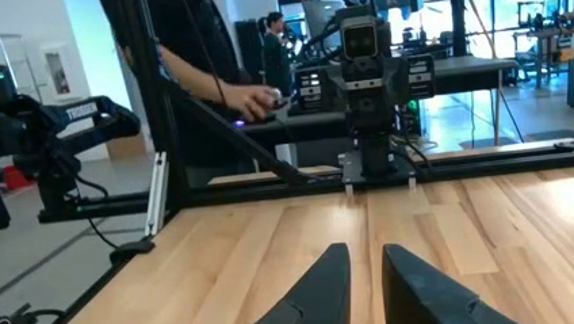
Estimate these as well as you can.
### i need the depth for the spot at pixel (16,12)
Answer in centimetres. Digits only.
497.6

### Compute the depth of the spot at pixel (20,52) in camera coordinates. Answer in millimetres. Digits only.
5068

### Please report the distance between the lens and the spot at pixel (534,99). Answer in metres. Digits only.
4.994

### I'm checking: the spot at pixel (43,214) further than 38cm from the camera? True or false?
true

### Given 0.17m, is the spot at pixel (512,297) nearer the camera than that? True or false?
false

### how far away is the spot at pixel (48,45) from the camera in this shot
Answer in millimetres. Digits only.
5078

